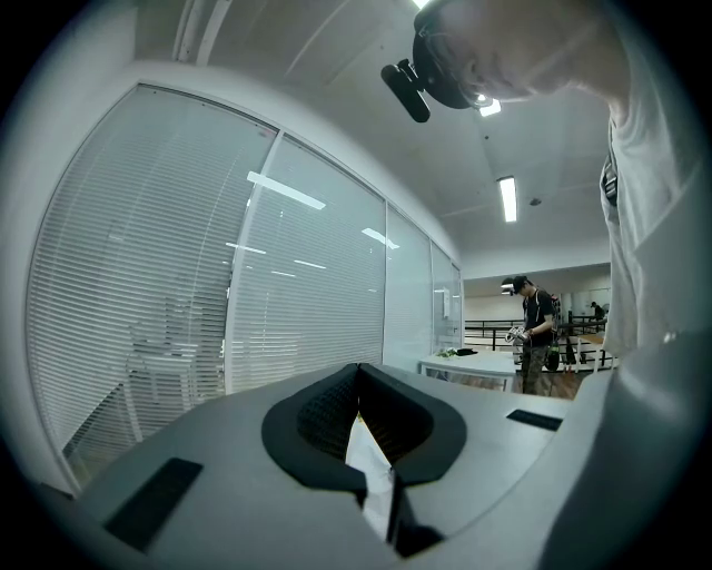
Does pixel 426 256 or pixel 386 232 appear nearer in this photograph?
pixel 386 232

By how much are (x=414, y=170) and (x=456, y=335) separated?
3293mm

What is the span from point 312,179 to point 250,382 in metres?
1.268

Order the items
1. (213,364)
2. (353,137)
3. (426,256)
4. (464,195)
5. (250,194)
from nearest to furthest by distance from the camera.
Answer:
1. (213,364)
2. (250,194)
3. (353,137)
4. (426,256)
5. (464,195)

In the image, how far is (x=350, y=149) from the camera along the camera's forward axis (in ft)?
4.404

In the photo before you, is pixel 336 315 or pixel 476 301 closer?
pixel 336 315

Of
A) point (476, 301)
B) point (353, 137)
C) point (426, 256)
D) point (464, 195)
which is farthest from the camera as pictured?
point (476, 301)

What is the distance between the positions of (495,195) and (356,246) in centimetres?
351.7

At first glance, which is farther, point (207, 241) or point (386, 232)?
point (386, 232)

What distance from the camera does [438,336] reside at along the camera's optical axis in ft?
7.911

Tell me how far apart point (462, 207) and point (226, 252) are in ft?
13.566

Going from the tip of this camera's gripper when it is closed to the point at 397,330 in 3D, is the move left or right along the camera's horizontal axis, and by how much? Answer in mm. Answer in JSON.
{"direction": "right", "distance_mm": 420}

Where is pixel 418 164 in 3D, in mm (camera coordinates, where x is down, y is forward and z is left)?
(-1974, 2325, -1058)

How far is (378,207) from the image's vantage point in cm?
154.5

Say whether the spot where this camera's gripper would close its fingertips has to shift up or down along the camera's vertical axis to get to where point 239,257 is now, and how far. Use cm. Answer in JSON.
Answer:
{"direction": "up", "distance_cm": 17.7}

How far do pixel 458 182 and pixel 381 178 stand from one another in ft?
6.614

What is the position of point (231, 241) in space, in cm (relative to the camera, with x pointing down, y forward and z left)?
(-20.3, 68.1, 58.2)

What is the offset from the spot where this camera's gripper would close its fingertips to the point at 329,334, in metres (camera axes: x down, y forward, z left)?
(0.273, 0.934, 0.167)

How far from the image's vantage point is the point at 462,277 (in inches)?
150.02

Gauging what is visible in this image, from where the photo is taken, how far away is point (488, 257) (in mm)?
3472

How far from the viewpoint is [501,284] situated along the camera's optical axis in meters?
3.793

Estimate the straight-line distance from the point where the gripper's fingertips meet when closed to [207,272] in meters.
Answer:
0.822

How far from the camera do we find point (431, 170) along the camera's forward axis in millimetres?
2413

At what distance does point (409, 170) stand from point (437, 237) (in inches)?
47.43

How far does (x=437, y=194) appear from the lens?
2.924m

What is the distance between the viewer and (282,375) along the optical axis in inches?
31.11

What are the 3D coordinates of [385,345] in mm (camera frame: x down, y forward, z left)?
(563, 1455, -279)
